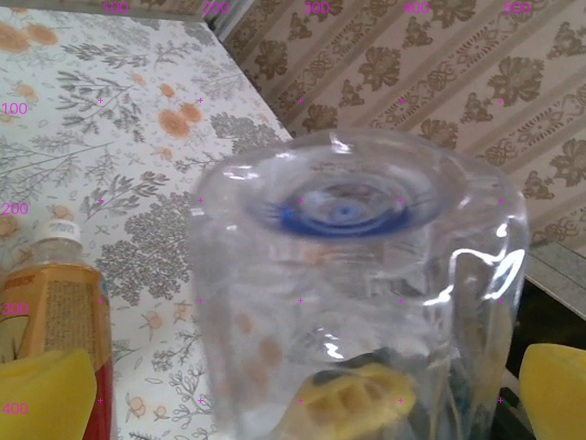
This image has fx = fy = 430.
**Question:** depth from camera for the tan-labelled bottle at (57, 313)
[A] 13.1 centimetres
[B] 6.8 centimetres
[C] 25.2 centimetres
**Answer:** C

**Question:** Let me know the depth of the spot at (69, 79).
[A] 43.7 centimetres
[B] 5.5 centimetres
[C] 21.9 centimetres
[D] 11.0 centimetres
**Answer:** A

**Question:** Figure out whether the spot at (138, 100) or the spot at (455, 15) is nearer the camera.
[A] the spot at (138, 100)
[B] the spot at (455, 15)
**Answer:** A

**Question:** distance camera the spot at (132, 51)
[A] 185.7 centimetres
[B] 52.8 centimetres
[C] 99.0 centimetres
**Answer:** B

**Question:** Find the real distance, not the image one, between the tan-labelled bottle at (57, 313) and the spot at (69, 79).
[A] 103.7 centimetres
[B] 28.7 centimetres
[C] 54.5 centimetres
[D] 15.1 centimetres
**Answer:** B

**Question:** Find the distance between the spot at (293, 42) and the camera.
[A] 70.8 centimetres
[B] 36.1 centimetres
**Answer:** A

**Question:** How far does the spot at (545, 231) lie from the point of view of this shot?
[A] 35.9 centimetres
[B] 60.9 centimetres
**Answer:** B

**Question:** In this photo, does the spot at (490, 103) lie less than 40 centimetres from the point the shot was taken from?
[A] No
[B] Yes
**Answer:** A

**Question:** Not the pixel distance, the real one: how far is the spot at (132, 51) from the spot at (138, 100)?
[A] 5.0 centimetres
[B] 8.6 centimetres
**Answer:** B

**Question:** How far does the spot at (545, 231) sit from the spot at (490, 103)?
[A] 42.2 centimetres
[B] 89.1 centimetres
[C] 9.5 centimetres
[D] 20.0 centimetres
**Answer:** D

